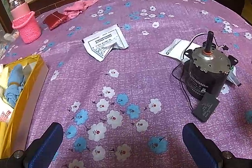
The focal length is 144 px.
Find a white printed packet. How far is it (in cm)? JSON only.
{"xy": [105, 42], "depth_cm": 28.6}
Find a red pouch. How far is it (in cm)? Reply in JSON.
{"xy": [54, 19], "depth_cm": 47.0}
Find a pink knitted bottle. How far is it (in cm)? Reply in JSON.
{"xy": [25, 23], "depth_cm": 36.6}
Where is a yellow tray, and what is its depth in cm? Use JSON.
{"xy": [32, 83], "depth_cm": 21.7}
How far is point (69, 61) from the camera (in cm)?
27.5
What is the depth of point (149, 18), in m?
0.38
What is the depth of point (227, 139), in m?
0.13
